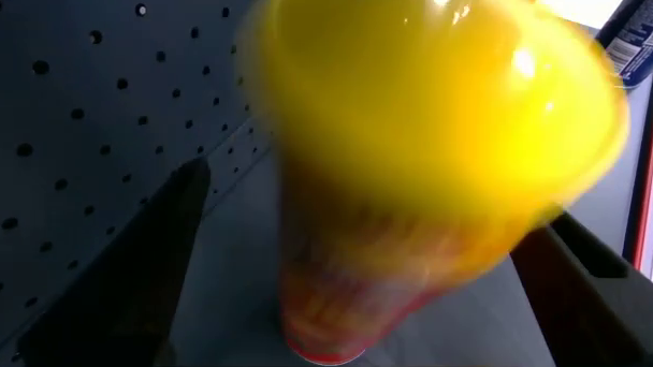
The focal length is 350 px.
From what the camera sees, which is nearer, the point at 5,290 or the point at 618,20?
the point at 5,290

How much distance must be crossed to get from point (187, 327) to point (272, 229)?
0.296ft

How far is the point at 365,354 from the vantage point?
219 mm

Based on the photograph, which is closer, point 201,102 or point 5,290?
point 5,290

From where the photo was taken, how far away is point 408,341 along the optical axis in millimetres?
223

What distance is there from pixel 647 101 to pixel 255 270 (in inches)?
16.90

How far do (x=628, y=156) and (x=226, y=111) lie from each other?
1.165 feet

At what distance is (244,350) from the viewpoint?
0.728 feet

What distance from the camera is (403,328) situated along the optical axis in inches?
8.96

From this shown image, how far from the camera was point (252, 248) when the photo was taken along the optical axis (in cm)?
26.4

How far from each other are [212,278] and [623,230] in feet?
1.031

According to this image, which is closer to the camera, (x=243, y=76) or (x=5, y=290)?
(x=5, y=290)

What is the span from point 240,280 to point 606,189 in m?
0.308

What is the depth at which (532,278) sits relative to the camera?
0.097 meters

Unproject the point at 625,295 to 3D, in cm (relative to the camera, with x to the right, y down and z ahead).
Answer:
(6.3, 2.4, 7.3)

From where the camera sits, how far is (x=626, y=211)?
0.278m

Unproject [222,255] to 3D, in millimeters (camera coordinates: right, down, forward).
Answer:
(-78, 55, 261)

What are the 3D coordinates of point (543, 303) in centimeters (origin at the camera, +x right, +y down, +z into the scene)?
(5.8, 3.2, 9.2)

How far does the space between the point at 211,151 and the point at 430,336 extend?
20.1cm

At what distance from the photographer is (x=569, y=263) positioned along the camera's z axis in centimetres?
8.2

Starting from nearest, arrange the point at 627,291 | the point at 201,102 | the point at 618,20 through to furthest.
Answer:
1. the point at 627,291
2. the point at 201,102
3. the point at 618,20

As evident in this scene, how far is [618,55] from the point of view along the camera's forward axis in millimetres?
353

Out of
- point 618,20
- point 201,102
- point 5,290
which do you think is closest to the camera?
point 5,290
